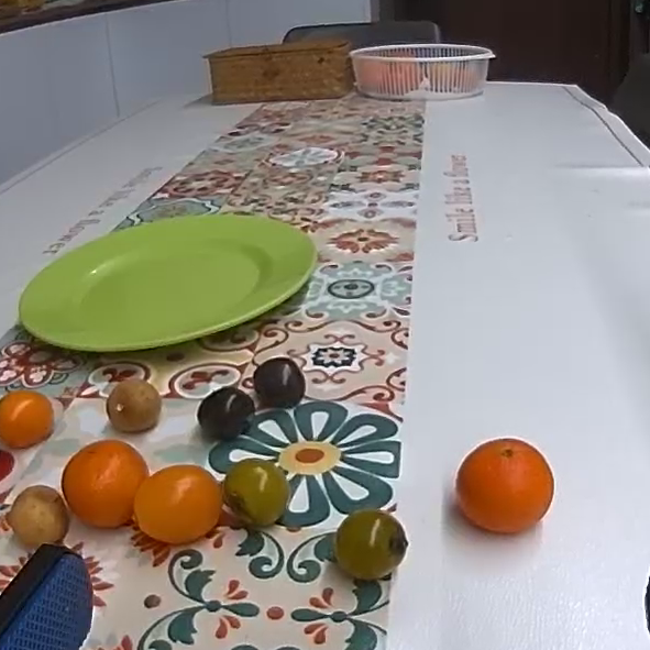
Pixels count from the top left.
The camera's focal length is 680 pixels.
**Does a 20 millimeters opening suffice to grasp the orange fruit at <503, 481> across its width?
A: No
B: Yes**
A

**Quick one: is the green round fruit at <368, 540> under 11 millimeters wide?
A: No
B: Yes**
A

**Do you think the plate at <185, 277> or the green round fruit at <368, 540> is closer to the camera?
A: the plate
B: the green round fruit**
B

